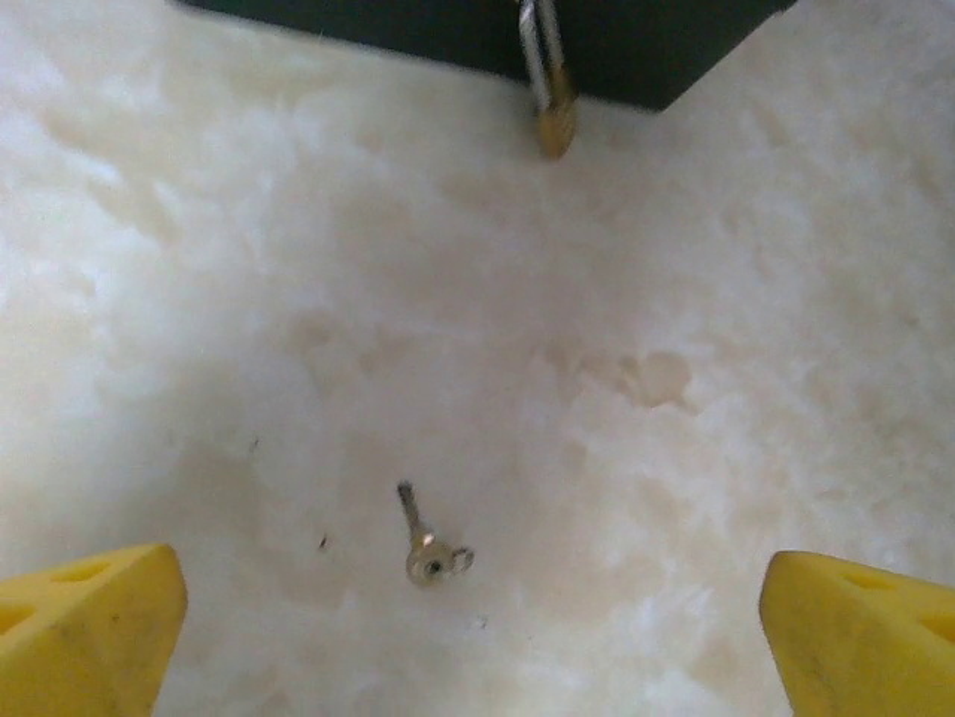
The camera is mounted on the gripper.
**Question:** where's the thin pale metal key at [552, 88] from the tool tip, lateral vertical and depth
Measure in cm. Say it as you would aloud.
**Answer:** Right: three centimetres, up: seven centimetres, forward: twenty centimetres.

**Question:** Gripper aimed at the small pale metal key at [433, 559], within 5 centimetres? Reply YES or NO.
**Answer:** NO.

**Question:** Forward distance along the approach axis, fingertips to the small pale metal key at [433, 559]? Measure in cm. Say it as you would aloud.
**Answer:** Eight centimetres.

